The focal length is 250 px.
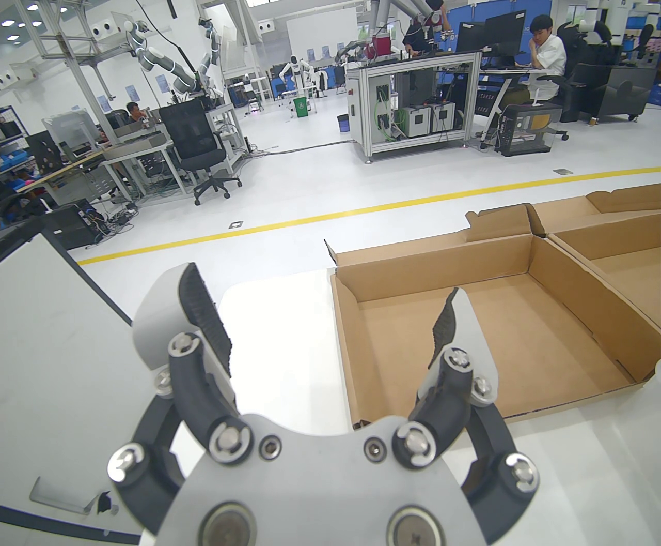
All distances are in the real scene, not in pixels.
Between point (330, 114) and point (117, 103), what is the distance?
381.3 centimetres

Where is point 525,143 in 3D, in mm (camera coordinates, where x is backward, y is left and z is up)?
(-2401, -2099, 1364)

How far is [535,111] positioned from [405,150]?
1301mm

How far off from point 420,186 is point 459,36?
2017 mm

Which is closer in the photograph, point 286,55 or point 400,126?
point 400,126

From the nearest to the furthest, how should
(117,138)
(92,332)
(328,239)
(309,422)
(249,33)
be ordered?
(309,422)
(92,332)
(328,239)
(117,138)
(249,33)

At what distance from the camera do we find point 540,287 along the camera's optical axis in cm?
35.8

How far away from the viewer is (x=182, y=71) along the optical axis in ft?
8.791

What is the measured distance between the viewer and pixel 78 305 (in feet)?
1.413

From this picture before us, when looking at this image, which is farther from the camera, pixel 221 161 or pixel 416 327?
pixel 221 161

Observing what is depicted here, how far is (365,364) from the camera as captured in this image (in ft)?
0.929

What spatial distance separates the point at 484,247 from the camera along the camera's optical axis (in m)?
0.373

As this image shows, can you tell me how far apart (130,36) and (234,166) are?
1.834 m

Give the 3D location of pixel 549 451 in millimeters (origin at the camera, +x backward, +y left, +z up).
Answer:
(-213, -216, -166)

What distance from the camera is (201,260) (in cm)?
195.1

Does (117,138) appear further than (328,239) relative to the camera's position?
Yes

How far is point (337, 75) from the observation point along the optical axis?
5798mm

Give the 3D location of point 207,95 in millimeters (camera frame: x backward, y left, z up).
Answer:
(-3127, 1512, 2383)

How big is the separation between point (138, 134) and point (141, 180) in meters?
0.624

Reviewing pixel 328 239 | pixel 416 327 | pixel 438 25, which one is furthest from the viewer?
pixel 438 25

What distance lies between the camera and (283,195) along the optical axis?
2.629 meters

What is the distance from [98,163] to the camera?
2.974 metres

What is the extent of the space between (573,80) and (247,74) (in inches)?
245.94
